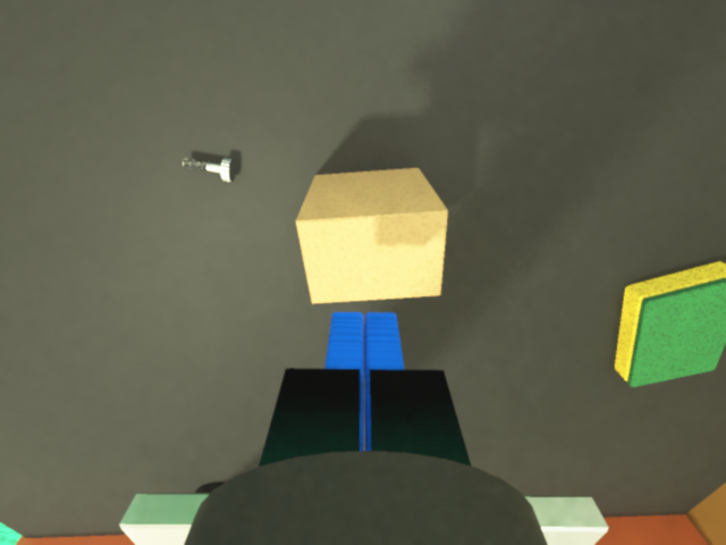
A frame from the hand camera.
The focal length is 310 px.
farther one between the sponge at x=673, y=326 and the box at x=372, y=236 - The sponge.
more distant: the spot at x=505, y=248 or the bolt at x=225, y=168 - The spot at x=505, y=248.
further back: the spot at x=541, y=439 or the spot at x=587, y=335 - The spot at x=541, y=439.
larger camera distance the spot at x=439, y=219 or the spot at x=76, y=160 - The spot at x=76, y=160.
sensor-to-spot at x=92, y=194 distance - 0.21 meters.
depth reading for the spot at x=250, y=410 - 0.34 meters.
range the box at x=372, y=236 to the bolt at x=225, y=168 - 0.11 meters.
